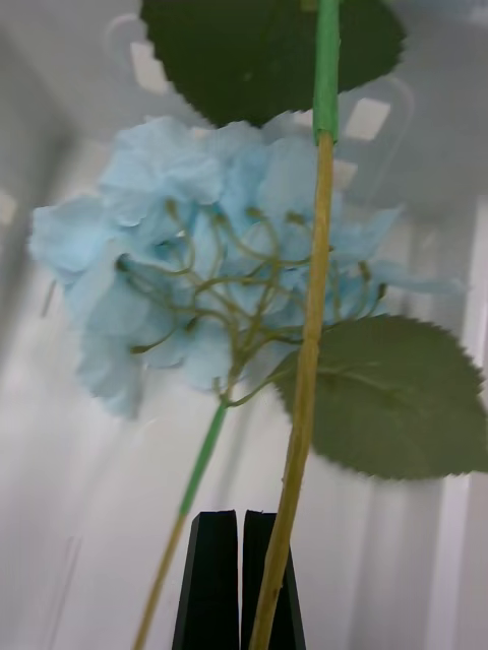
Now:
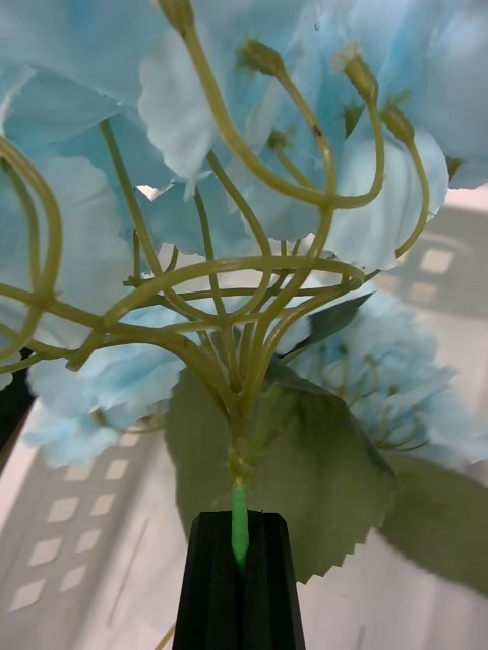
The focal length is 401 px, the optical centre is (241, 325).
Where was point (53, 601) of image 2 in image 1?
out of view
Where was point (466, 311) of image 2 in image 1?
[380, 202]
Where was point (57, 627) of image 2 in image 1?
out of view
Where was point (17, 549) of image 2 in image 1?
out of view
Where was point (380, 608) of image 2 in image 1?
[300, 563]
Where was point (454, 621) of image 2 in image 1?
[378, 554]
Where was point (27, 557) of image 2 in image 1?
out of view
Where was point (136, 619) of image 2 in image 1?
out of view
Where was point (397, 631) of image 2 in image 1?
[319, 582]
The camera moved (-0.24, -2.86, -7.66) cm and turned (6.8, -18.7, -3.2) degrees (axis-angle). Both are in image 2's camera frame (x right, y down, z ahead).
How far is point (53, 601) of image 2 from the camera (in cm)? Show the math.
Same point in image 1: out of view, so can't triangulate
Estimated depth ~ 26.2 cm
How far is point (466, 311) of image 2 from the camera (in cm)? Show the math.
Same point in image 1: (380, 202)
Lens distortion: small
Without the rotation = (380, 202) rotated by (-6.8, 18.7, 3.2) degrees = (552, 247)
Parallax in x = 552 - 466 = 86 px
Pixels from centre = 552 - 241 = 311 px
Depth = (focal length * move right - pixels from centre * move ahead) / parallax = (401 * (-0.24) - 311 * (-7.66)) / 86 = (-96.24 - (-2382.26)) / 86 = 2286.02 / 86 = 26.6 cm
